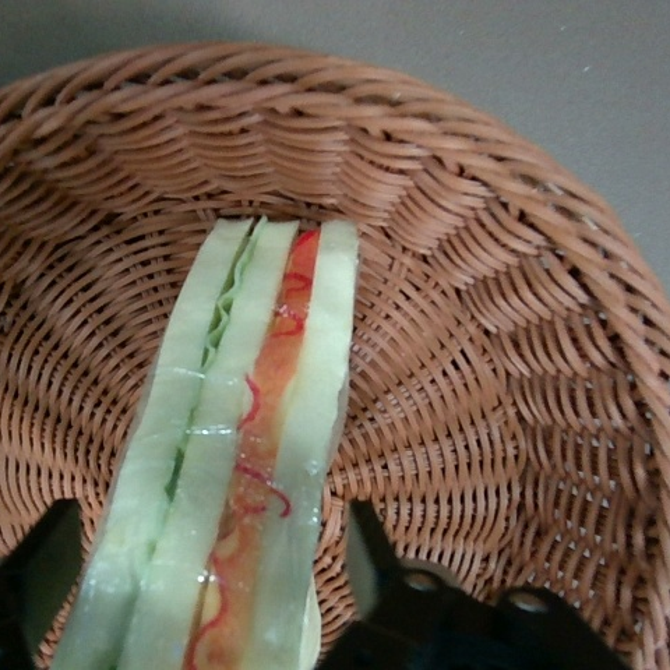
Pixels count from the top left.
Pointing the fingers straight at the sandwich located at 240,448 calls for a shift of 0.8 cm to the right and 3.3 cm up.
